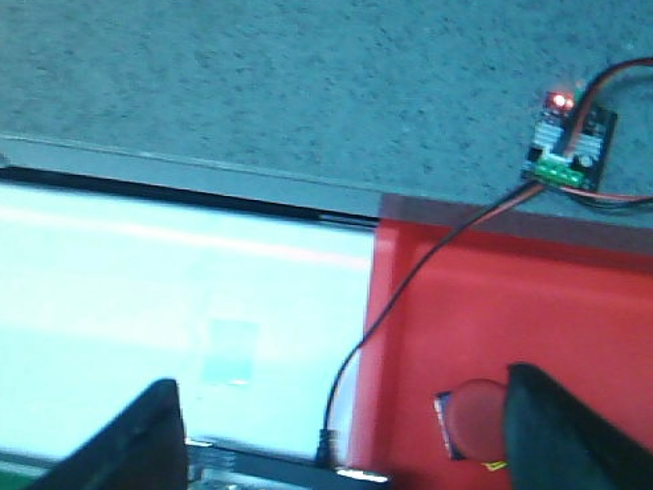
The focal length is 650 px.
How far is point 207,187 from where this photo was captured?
368 mm

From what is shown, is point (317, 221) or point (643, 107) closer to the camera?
point (643, 107)

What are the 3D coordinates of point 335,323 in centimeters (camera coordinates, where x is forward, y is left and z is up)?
(40.0, -0.6, -4.8)

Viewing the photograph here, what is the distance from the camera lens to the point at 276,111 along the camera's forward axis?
0.339 m

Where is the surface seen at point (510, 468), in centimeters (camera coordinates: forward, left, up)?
(11.2, -3.1, -3.8)

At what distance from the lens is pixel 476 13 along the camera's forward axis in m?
0.345

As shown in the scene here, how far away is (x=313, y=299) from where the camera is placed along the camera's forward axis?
40.5 cm

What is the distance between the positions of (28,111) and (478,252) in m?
0.267

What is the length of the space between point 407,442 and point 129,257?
20.8 centimetres

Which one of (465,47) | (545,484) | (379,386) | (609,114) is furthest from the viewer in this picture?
(379,386)

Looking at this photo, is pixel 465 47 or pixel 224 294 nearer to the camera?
pixel 465 47

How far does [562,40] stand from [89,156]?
0.837 feet

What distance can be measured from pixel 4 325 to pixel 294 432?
0.638ft

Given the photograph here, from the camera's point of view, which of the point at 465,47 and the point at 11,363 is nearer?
the point at 465,47

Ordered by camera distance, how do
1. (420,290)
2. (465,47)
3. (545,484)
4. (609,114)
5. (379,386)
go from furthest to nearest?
(420,290)
(379,386)
(465,47)
(609,114)
(545,484)

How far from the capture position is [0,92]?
1.162ft

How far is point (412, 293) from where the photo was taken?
40.0 centimetres

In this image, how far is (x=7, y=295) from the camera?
420mm

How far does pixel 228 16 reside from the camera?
1.168 feet

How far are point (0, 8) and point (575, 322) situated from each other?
37.3 cm

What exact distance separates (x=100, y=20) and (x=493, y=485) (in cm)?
33.6

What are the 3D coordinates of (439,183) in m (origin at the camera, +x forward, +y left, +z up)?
(0.322, -0.056, 0.031)

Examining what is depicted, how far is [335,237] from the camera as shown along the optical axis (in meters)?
0.415
